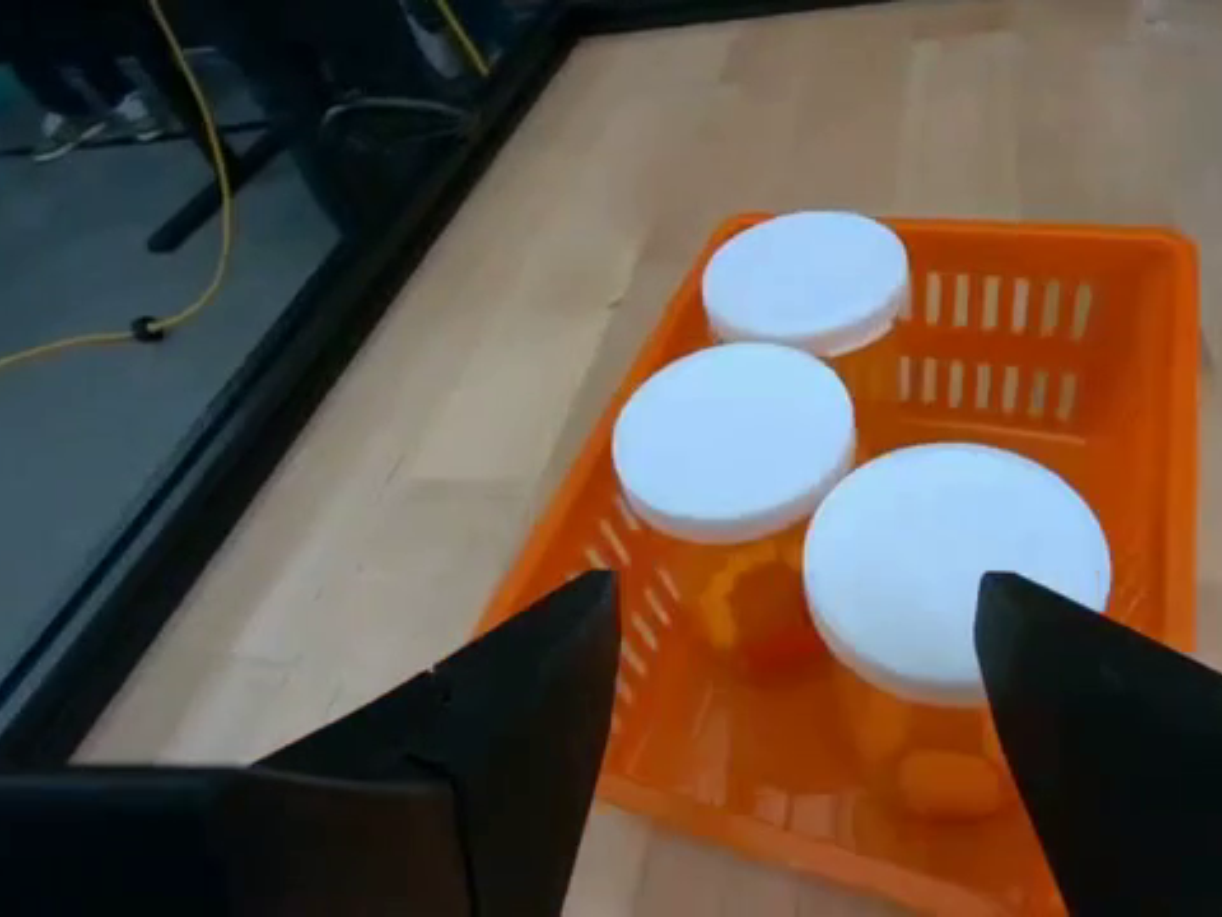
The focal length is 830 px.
Grasp planning: width of the round white cap at 734,431? Tell me briefly. Answer: Somewhere near 4.6 cm.
What's the camera depth reading for the low-walled bright-orange plastic basket? Tell me briefly. Answer: 20.5 cm.
